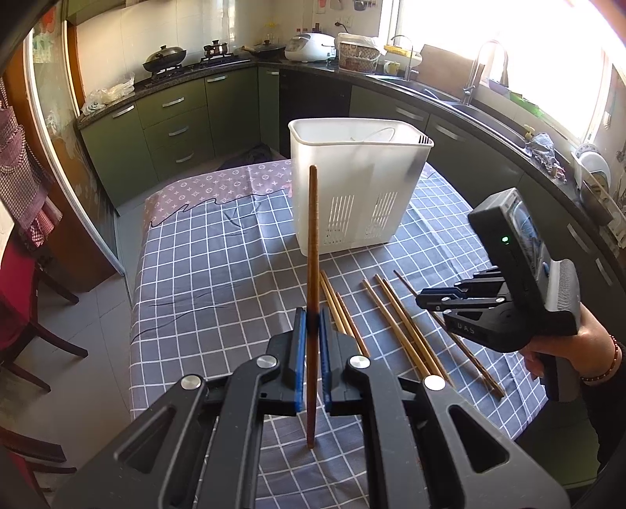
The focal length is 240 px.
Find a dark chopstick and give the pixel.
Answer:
[313,235]

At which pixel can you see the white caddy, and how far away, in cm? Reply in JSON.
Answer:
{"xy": [358, 196], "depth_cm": 24.2}

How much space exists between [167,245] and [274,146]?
5.326ft

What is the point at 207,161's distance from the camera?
1.636 m

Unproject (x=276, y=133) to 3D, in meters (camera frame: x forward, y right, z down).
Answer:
(1.589, -0.255, -0.901)

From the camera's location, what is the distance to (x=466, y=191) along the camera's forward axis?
2.445 feet

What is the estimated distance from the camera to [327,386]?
0.074m

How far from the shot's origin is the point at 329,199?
23.6 cm

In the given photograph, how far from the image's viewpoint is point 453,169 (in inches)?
29.43

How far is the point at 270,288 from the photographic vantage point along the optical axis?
27.9cm

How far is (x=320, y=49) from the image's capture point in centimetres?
106.6

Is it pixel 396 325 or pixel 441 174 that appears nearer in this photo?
pixel 396 325

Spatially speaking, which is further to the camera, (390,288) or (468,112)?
(468,112)

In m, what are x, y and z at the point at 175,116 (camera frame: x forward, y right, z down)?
(1.199, -0.887, -0.915)

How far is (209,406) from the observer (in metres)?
0.063

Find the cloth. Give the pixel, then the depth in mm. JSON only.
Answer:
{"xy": [204, 274], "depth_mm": 286}

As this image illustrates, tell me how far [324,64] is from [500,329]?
1.531 meters

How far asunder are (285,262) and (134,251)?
1365 mm

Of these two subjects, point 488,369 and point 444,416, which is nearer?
point 444,416

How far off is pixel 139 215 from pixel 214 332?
1.626 meters
